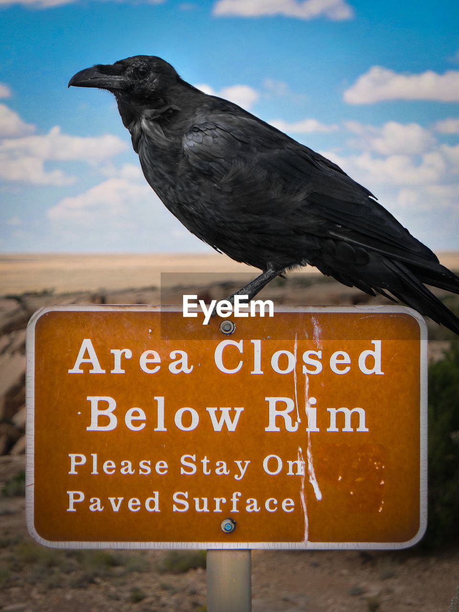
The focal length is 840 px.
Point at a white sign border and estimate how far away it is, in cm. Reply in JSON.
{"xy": [231, 546], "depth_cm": 95.1}
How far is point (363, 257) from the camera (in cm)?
126.4
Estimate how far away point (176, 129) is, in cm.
127.3
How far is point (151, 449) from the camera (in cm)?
96.7
